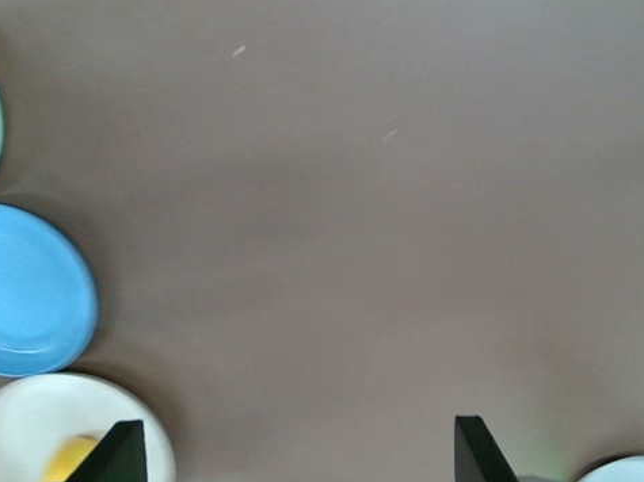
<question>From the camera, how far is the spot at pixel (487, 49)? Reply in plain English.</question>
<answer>Along the camera's viewing axis, the spot at pixel (487, 49) is 46.5 cm out.</answer>
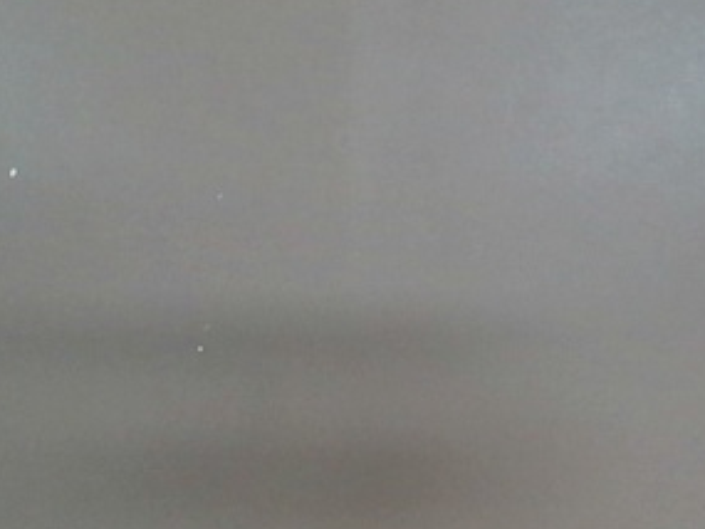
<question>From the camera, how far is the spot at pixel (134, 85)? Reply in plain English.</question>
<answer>Along the camera's viewing axis, the spot at pixel (134, 85) is 62.6 cm out.</answer>
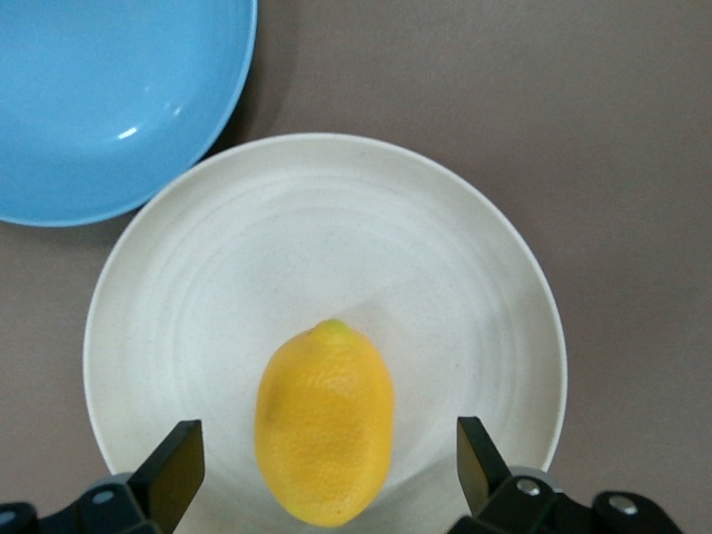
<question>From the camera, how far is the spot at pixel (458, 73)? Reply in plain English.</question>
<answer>Along the camera's viewing axis, the spot at pixel (458, 73) is 21.1 cm out.</answer>
